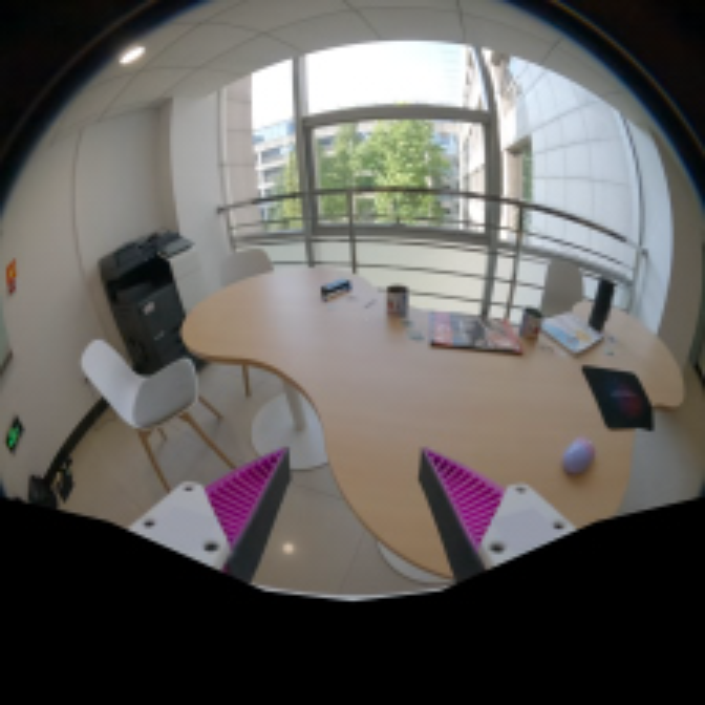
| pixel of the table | 363,394 |
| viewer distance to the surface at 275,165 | 2.1 meters |
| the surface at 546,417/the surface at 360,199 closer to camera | the surface at 546,417 |
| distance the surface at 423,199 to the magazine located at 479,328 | 1.5 meters |
